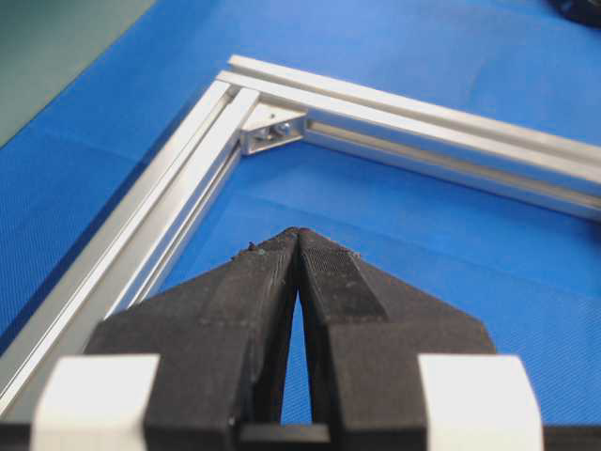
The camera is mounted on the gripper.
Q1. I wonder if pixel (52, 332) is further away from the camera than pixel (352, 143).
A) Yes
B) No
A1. B

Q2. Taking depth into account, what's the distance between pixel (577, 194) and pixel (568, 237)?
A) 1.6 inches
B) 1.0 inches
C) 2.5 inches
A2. B

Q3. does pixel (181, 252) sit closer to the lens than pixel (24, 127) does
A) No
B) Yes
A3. B

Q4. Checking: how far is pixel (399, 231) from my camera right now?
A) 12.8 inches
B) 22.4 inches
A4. A

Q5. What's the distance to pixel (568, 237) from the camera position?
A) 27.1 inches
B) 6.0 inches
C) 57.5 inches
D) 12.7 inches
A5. D

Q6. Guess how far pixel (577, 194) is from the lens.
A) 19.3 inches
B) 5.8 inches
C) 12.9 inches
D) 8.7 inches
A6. C

